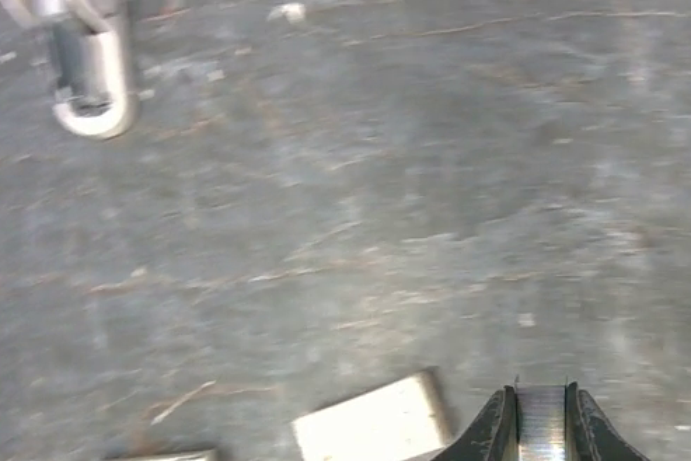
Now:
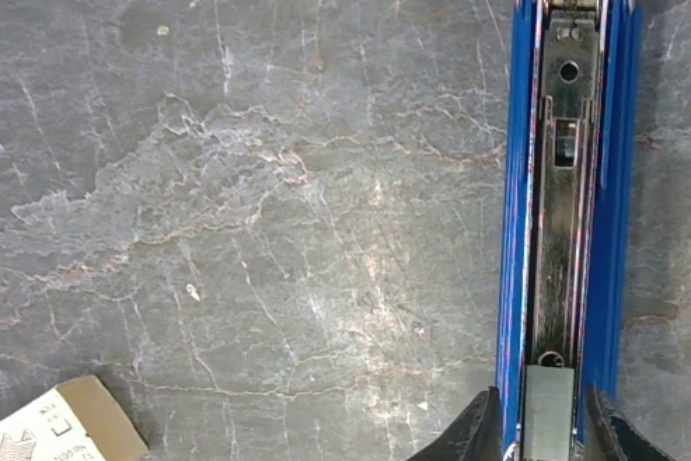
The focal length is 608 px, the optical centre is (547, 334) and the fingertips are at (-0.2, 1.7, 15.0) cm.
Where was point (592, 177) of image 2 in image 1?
out of view
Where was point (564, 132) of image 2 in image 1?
out of view
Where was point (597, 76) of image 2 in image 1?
out of view
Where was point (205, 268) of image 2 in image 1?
[542, 303]
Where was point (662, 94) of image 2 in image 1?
out of view
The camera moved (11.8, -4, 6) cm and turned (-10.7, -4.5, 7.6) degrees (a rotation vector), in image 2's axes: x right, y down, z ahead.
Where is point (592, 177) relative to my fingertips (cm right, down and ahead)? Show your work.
Match in image 1: out of view, so can't triangulate
Estimated depth ≈ 13.9 cm
Right of the camera = (x - centre x) · depth / focal length = (592 - 547) · 13.9 / 608 = 1.0 cm
Down from the camera = (y - centre y) · depth / focal length = (177 - 334) · 13.9 / 608 = -3.6 cm
From the fingertips = (right, down, depth) - fingertips = (1.0, -3.6, 13.9) - (-0.2, 1.7, 15.0) = (1.2, -5.3, -1.1) cm
Is that point where the fingertips would close? no
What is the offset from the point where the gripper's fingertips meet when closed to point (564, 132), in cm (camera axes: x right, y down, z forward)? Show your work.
Match in image 1: out of view, so can't triangulate
Estimated depth ≈ 13.9 cm
Right of the camera = (x - centre x) · depth / focal length = (564 - 547) · 13.9 / 608 = 0.4 cm
Down from the camera = (y - centre y) · depth / focal length = (132 - 334) · 13.9 / 608 = -4.6 cm
From the fingertips = (right, down, depth) - fingertips = (0.4, -4.6, 13.9) - (-0.2, 1.7, 15.0) = (0.6, -6.3, -1.1) cm
Is that point where the fingertips would close? no
